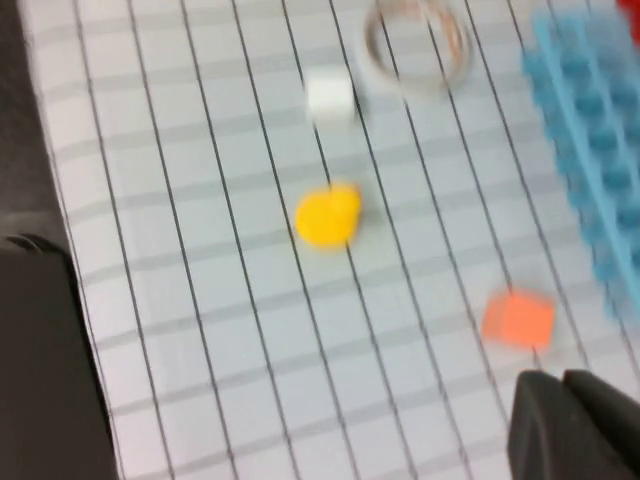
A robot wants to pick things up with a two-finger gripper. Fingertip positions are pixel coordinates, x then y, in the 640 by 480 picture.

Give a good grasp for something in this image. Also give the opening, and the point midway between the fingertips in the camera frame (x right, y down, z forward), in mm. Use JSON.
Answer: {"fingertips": [[319, 186], [333, 258]], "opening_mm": 57, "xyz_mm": [11, -18, 451]}

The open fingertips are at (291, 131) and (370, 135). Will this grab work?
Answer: No

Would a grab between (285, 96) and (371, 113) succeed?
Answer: Yes

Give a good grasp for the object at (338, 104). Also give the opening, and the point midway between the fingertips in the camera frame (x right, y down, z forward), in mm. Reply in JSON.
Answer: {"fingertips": [[284, 89], [372, 97]], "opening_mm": 72, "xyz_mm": [14, -122, 480]}

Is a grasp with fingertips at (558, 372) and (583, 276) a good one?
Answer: No

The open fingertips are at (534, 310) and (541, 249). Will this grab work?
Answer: No

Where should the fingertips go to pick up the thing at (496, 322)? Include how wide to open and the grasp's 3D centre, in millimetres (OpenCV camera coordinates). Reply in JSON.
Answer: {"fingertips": [[504, 359], [516, 288]], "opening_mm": 55, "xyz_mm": [150, 58, 459]}

